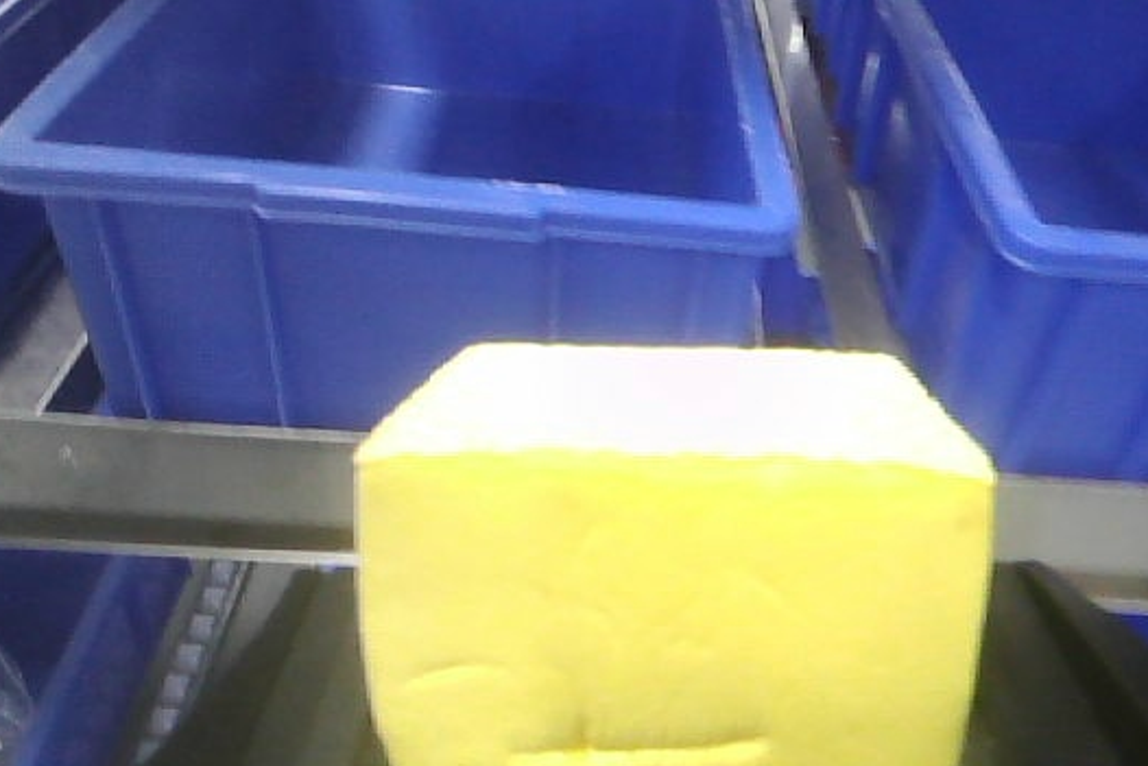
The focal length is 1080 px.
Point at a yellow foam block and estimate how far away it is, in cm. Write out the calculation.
Position in the image: (673, 623)
Edge pixels: (359, 624), (983, 624)
Size in the image = 983 - 359 = 624 px
True size: about 4.9 cm
Distance = focal length * true size / size in the image = 1080 * 4.9 / 624 = 8.5 cm
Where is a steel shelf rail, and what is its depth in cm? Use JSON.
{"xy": [145, 483], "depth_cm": 59.8}
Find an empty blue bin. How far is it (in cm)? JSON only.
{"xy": [407, 140], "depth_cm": 81.7}
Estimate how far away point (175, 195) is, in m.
0.470
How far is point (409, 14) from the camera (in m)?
0.832
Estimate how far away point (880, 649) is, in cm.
8.5
